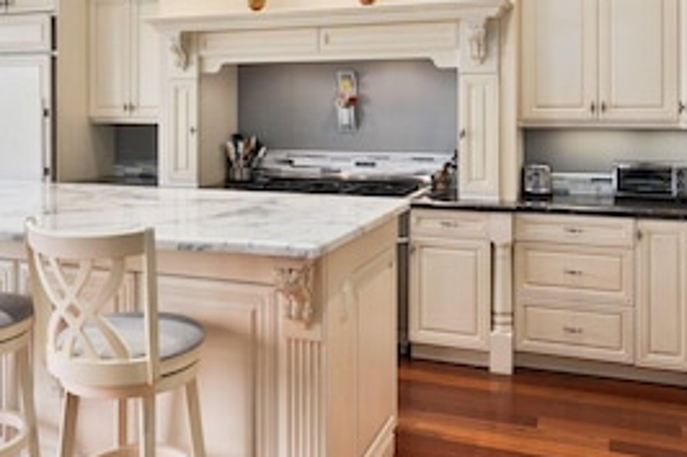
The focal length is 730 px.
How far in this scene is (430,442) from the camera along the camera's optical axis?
3.27 meters

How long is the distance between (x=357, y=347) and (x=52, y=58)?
3.44 metres

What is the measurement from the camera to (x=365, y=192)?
172 inches

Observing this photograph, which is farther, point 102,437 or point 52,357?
point 102,437

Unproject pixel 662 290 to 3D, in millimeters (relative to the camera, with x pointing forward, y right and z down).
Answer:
(3782, 1604, 287)

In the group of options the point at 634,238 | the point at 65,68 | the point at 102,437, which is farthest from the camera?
the point at 65,68

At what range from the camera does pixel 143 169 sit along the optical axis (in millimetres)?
5465

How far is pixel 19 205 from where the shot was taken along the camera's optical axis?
2.93 meters

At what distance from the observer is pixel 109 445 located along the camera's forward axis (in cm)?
269

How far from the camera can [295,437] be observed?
7.85ft

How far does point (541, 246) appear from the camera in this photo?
397cm

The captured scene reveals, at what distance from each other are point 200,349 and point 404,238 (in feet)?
6.60

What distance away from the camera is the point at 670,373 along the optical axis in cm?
392

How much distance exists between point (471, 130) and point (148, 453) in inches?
101

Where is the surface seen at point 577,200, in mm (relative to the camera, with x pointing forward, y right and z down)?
(4143, 1314, -182)

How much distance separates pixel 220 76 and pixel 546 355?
269cm

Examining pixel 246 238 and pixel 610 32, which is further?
pixel 610 32

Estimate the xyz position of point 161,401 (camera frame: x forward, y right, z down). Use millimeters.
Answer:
(2561, -618, 565)

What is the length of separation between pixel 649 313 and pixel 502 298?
2.40 feet

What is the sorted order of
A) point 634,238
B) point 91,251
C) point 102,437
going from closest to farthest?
point 91,251, point 102,437, point 634,238

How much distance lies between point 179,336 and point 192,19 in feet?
9.12

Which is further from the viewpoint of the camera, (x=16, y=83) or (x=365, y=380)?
(x=16, y=83)

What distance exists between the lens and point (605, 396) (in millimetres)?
3805
